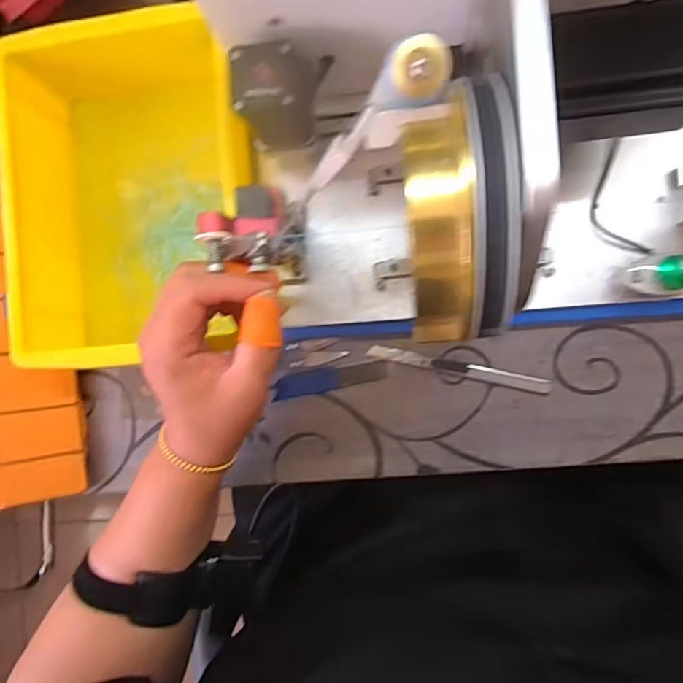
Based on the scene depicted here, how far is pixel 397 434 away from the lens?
394 mm

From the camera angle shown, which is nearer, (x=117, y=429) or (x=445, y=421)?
(x=445, y=421)

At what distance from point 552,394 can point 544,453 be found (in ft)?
0.152

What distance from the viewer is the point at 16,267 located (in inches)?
14.44

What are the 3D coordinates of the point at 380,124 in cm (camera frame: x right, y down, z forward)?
(1.8, -9.7, 22.0)

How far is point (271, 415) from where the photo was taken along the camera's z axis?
1.336ft

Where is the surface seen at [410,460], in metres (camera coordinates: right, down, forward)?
(0.056, 0.096, 0.392)

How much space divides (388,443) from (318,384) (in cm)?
7.4

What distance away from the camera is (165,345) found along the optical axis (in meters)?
0.272

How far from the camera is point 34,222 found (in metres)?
0.379

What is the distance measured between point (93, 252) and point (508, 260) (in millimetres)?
369

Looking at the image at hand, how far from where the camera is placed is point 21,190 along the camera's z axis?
1.226ft

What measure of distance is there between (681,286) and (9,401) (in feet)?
1.685

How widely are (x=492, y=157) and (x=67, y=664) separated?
0.397 metres

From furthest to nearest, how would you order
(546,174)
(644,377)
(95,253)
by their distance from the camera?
(95,253) > (644,377) > (546,174)

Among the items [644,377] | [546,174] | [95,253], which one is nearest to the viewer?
[546,174]

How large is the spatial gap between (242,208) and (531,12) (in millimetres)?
170

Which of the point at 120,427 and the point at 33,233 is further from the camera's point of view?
the point at 120,427

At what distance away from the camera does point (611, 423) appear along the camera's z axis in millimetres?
368

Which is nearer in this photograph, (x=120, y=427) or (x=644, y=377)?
(x=644, y=377)

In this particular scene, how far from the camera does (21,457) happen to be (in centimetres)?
41.5

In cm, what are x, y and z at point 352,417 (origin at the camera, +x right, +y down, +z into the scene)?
(1.0, 6.2, 40.2)

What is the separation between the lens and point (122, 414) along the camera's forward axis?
1.412ft
